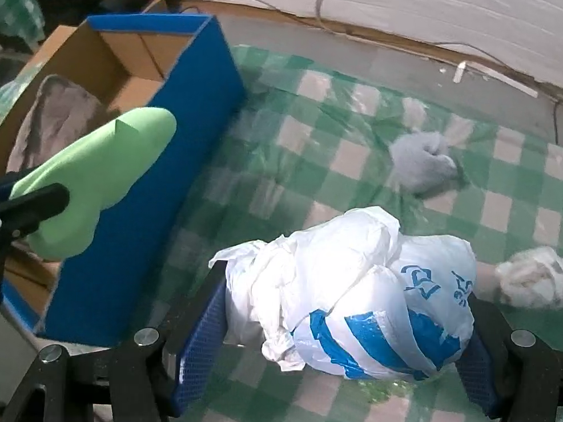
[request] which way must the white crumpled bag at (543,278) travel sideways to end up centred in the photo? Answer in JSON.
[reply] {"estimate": "left"}
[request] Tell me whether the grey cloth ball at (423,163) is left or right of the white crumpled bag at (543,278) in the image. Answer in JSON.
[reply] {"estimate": "left"}
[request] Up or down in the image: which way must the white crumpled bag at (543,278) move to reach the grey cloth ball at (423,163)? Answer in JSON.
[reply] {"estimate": "up"}
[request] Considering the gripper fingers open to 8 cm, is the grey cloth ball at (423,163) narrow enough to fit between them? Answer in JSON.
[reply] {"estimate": true}
